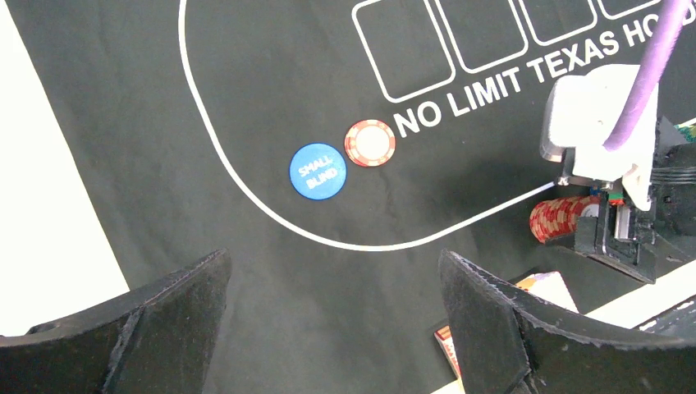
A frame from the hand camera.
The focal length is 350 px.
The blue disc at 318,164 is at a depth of 303 millimeters.
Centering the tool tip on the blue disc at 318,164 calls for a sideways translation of 22 millimeters to the left.
